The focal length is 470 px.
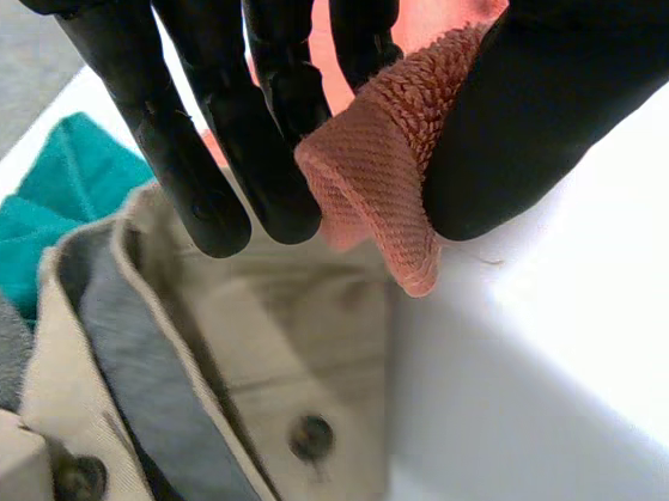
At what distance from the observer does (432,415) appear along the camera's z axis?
0.244 metres

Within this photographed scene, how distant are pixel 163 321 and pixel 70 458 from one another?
0.055 metres

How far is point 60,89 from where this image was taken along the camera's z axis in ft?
2.188

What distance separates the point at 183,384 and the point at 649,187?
262 millimetres

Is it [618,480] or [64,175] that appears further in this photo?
[64,175]

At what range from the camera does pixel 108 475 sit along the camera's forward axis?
0.500 ft

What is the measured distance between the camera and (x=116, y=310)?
0.162 metres

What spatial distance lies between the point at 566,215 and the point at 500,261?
0.047 m

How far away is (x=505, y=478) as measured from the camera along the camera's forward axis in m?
0.224

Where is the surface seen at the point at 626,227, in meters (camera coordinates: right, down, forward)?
(0.161, -0.013, 0.254)

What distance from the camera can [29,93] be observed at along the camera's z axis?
65.0 cm

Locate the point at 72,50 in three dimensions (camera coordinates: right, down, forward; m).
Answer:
(-0.363, -0.278, 0.654)

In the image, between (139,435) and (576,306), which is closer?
(139,435)

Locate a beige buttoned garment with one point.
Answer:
(237, 362)

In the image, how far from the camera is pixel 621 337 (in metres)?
0.233

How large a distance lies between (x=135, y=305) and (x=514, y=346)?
0.612 feet

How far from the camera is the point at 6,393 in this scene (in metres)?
0.214

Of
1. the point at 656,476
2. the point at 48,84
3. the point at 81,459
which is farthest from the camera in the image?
the point at 48,84
